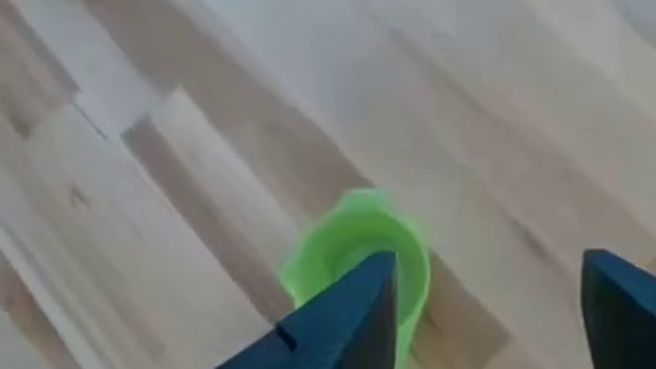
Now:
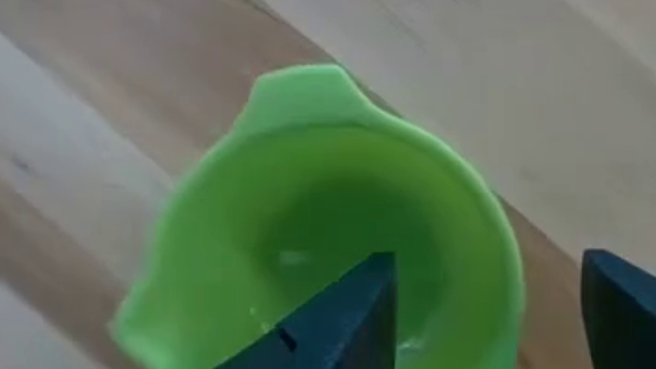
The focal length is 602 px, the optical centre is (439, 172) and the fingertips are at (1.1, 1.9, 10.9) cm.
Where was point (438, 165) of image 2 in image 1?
[415, 235]
